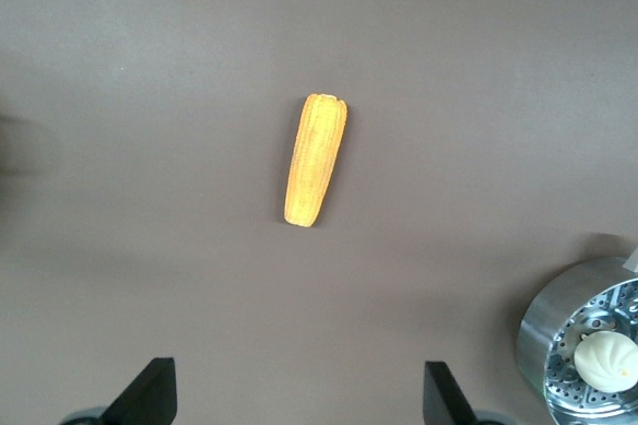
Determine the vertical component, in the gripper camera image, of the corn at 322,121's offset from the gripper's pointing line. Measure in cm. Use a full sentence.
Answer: In the gripper frame, the corn at 322,121's up/down displacement from the approach line is 12.9 cm up.
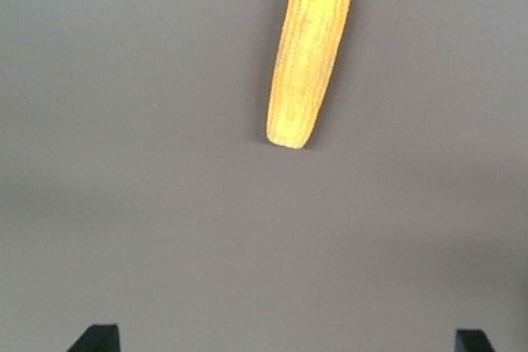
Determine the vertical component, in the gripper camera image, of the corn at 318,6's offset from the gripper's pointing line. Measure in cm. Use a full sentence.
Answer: In the gripper frame, the corn at 318,6's up/down displacement from the approach line is 12.9 cm up.
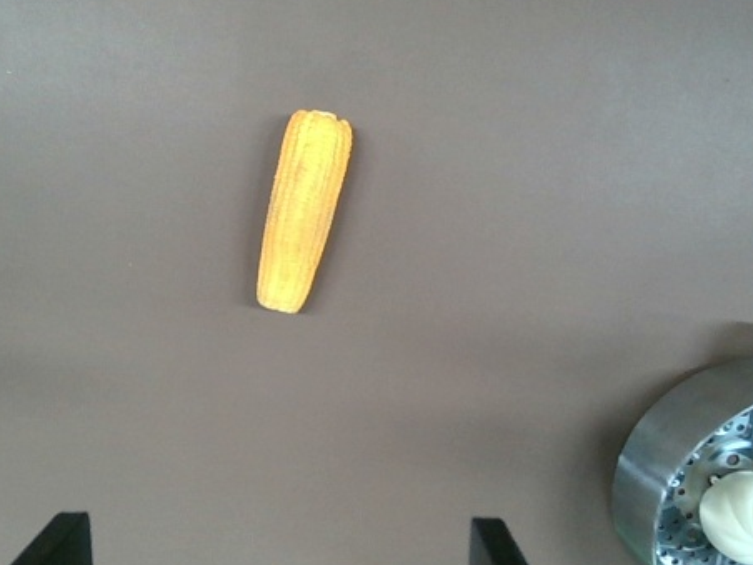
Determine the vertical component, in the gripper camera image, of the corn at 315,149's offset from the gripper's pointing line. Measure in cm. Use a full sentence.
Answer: In the gripper frame, the corn at 315,149's up/down displacement from the approach line is 13.1 cm up.
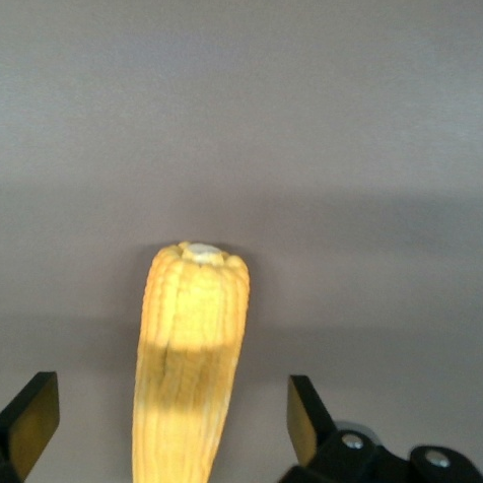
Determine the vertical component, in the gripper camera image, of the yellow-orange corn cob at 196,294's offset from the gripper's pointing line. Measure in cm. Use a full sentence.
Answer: In the gripper frame, the yellow-orange corn cob at 196,294's up/down displacement from the approach line is 3.4 cm up.
